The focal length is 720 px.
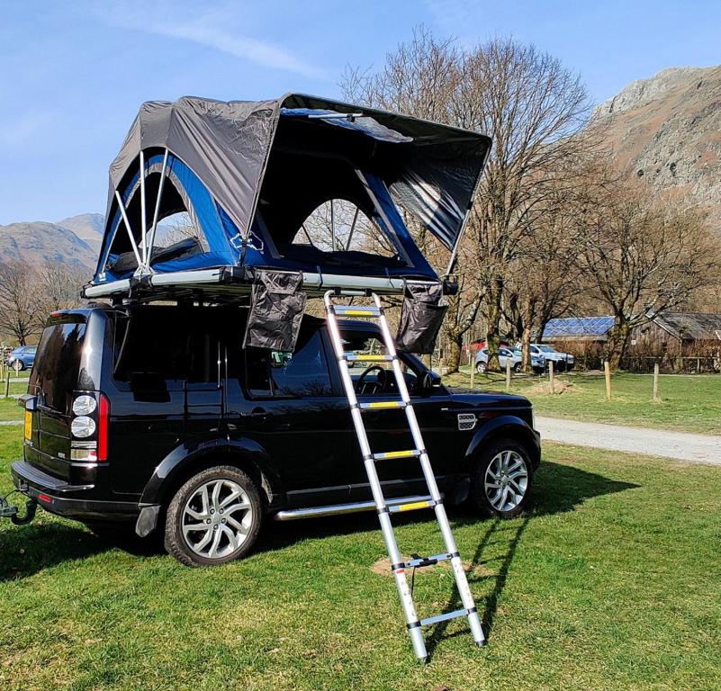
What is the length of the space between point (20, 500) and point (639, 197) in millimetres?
39787

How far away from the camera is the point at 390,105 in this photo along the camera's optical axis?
29781 mm

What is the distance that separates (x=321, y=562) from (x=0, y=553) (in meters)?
2.60

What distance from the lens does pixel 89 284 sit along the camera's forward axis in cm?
689

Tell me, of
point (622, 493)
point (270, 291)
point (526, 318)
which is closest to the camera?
point (270, 291)

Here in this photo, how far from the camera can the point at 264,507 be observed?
571cm

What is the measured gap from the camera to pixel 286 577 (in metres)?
5.19

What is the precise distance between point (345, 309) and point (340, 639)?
2140mm

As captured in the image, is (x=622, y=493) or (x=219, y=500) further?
(x=622, y=493)

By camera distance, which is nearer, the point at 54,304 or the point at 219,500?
the point at 219,500

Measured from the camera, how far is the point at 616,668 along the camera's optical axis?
3.81 meters

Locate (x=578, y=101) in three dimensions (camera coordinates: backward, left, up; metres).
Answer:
(-30.31, -9.14, 10.26)

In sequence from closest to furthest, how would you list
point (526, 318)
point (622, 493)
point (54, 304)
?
point (622, 493)
point (526, 318)
point (54, 304)

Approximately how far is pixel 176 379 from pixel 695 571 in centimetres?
418

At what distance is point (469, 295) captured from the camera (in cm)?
3117

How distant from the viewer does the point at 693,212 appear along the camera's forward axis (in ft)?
145

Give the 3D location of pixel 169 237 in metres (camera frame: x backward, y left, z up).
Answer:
(-10.74, 2.84, 1.60)

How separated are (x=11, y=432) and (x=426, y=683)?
37.9 ft

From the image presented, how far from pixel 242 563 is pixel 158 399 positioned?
1392 mm

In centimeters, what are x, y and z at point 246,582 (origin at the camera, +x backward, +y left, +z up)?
(-507, 80, -167)

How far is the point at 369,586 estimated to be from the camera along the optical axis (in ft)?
16.5

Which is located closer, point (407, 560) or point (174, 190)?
point (407, 560)

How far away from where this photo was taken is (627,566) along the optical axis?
5.53 metres
